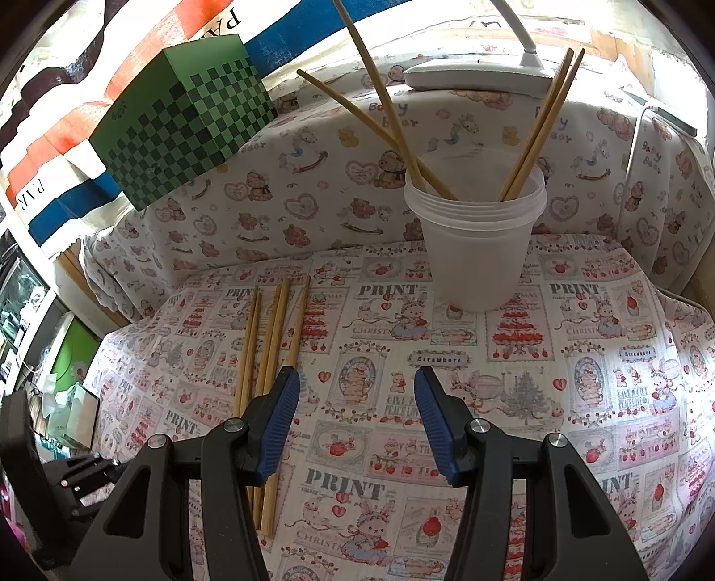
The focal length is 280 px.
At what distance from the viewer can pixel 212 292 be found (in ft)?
1.089

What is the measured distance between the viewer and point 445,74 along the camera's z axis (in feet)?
0.501

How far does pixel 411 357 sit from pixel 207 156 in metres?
0.247

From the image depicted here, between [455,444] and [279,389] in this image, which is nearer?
[455,444]

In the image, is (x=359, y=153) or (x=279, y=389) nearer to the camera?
(x=279, y=389)

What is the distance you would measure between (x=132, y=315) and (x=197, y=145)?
523 mm

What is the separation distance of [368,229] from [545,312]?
0.187 m

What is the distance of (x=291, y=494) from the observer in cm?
15.1

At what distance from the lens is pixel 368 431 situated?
0.171m

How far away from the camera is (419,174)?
6.77 inches

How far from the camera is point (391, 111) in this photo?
5.67 inches

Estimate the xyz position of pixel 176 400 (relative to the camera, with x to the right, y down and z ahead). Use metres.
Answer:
(-0.192, 0.105, 0.230)

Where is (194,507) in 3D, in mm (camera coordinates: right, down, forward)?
(-137, 173, 150)

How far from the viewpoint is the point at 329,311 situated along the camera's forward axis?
250 mm

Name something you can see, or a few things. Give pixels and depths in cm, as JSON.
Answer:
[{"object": "green checkered box", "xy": [183, 120], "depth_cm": 16.2}, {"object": "translucent white cup", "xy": [476, 233], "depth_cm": 13.9}, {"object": "cloth-covered table", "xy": [581, 402], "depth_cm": 13.2}]

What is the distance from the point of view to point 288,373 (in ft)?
0.362

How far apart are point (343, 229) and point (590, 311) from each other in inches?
9.90

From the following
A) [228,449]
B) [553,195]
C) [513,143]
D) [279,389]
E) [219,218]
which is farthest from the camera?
[219,218]
